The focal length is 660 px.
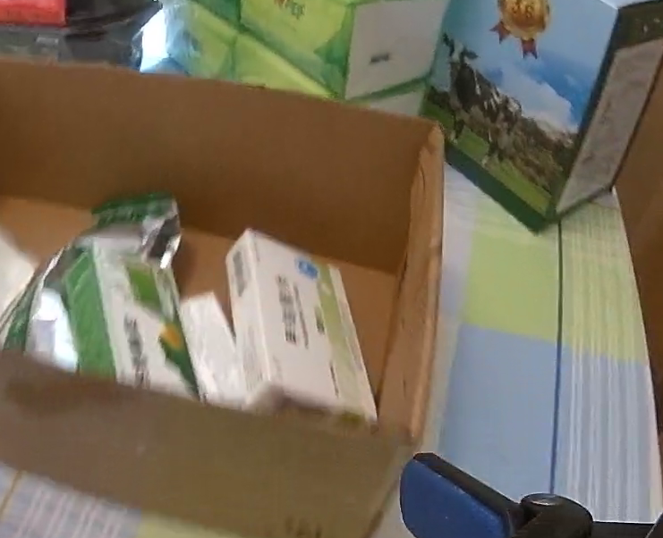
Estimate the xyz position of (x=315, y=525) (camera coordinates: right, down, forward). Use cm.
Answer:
(-0.4, 12.0, 30.0)

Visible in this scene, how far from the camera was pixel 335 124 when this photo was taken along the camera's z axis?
0.39 meters

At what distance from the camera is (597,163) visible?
1.705 feet

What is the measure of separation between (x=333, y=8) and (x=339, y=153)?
105 millimetres

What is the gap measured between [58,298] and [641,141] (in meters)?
0.59

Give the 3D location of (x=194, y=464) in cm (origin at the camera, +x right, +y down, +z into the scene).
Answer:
(-5.7, 8.3, 27.3)

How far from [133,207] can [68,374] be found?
0.22 m

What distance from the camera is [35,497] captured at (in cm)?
32.4

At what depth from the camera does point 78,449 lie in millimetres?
286

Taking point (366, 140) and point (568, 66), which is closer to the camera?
point (366, 140)

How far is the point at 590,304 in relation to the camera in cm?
48.7

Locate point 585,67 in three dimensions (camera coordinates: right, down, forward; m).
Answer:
(0.182, -0.138, 0.429)

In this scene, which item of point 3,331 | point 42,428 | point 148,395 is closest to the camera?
point 148,395

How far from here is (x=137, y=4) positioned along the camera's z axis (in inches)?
20.93

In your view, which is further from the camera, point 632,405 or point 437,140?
point 632,405

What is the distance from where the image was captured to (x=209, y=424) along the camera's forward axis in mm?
245

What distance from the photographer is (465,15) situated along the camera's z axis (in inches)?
19.31

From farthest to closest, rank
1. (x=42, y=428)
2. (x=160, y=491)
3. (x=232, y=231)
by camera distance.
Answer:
1. (x=232, y=231)
2. (x=160, y=491)
3. (x=42, y=428)

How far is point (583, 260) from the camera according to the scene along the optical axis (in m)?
0.52

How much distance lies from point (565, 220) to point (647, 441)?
210 millimetres

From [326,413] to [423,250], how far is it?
0.312 feet

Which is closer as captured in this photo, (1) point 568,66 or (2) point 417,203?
(2) point 417,203

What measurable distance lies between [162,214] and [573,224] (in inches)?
13.50
